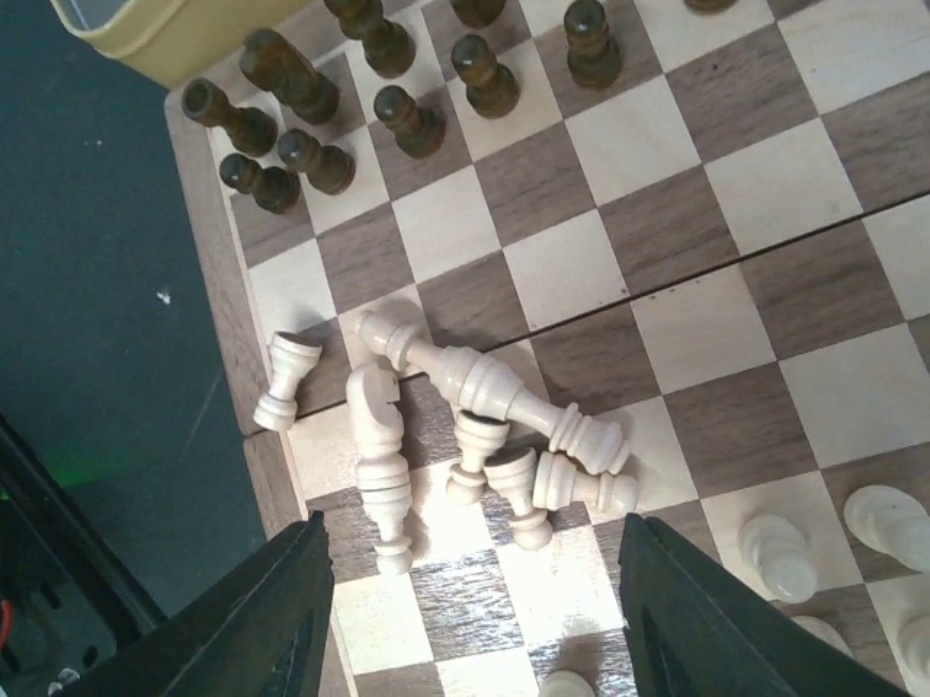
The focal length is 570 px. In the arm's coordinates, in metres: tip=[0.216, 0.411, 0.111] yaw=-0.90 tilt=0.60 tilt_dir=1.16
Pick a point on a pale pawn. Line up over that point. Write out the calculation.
Pale pawn: pixel (295, 356)
Where the gripper would land: (545, 487)
Error right in the picture ≈ -0.081 m
Error up in the picture ≈ 0.038 m
Picture right, in the arm's axes = (cos(yaw), sin(yaw)) = (cos(-0.90), sin(-0.90)) = (0.622, -0.783)
Picture up, in the arm's axes = (-sin(yaw), cos(yaw)) = (0.783, 0.622)
Move = error right × picture right + error up × picture up = -0.081 × (0.622, -0.783) + 0.038 × (0.783, 0.622) = (-0.021, 0.087) m
New position = tip + move = (0.216, 0.411) + (-0.021, 0.087) = (0.195, 0.498) m
Distance to move = √((-0.021)² + 0.087²) = 0.089 m
Lined up already (within 0.02 m)? 0.089 ≥ 0.02, so no
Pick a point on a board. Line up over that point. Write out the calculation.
Board: pixel (679, 246)
Where the gripper would land: (545, 487)
Error right in the picture ≈ 0.036 m
Error up in the picture ≈ 0.066 m
Picture right, in the arm's axes = (cos(yaw), sin(yaw)) = (cos(-0.90), sin(-0.90)) = (0.622, -0.783)
Picture up, in the arm's axes = (-sin(yaw), cos(yaw)) = (0.783, 0.622)
Move = error right × picture right + error up × picture up = 0.036 × (0.622, -0.783) + 0.066 × (0.783, 0.622) = (0.074, 0.013) m
New position = tip + move = (0.216, 0.411) + (0.074, 0.013) = (0.290, 0.424) m
Distance to move = √(0.074² + 0.013²) = 0.075 m
Lined up already (within 0.02 m)? 0.075 ≥ 0.02, so no
